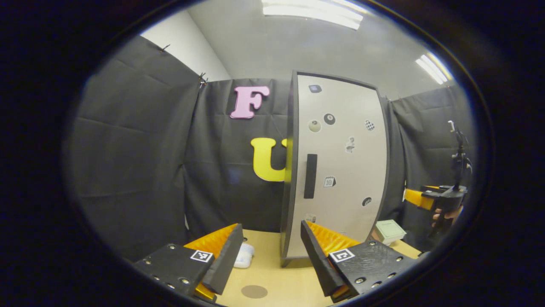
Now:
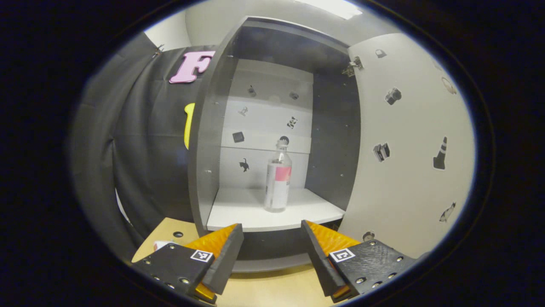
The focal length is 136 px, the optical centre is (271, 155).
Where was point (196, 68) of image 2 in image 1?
[251, 104]
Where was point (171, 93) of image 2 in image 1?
[234, 127]
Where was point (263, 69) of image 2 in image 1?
hidden
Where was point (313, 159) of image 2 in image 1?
hidden
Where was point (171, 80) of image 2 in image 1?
[231, 115]
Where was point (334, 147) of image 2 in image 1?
hidden
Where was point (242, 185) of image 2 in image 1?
hidden
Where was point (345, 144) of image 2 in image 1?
hidden
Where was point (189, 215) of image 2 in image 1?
[253, 224]
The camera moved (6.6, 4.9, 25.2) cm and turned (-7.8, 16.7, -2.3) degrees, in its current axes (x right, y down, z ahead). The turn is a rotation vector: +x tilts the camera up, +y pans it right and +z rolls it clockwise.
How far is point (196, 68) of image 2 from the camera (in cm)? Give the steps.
Match in image 1: (251, 104)
Lens distortion: too large to triangulate
Estimated depth ~ 59.5 cm
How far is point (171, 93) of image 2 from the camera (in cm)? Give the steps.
Match in image 1: (234, 127)
Lens distortion: too large to triangulate
Estimated depth ~ 55.0 cm
